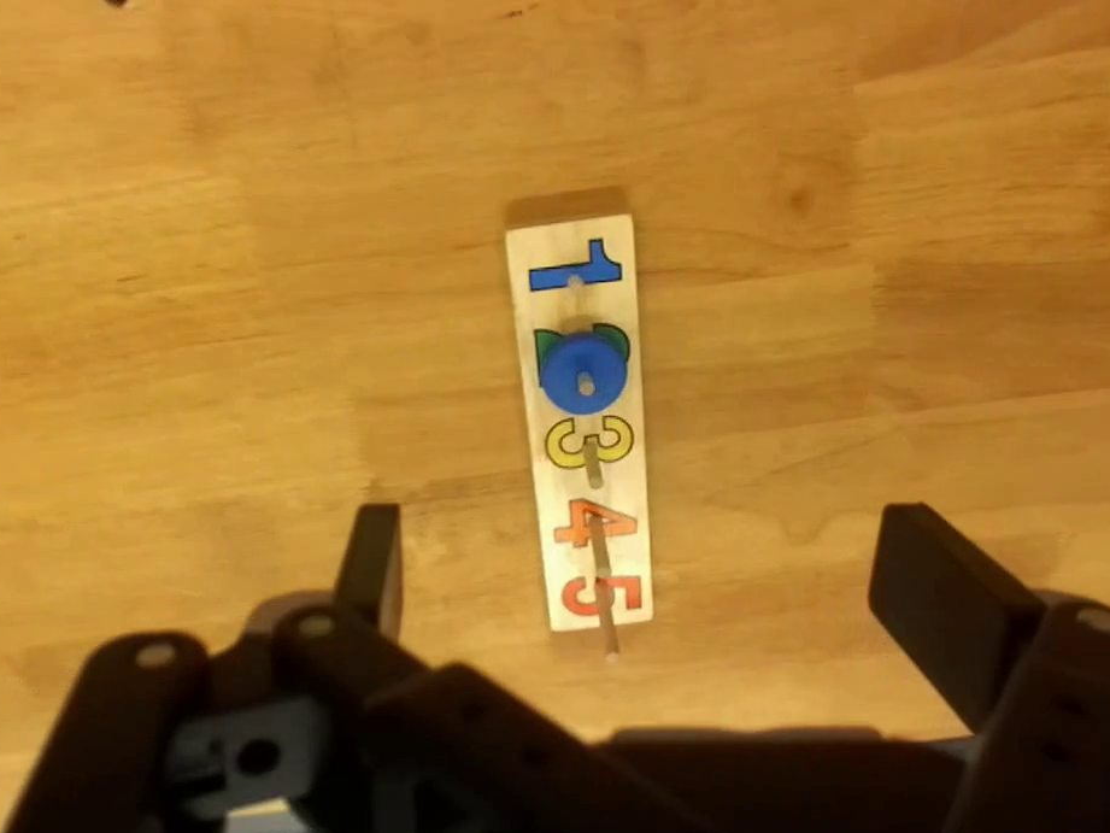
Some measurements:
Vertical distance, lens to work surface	38 cm.
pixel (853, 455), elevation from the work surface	0 cm.
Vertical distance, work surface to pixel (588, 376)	2 cm.
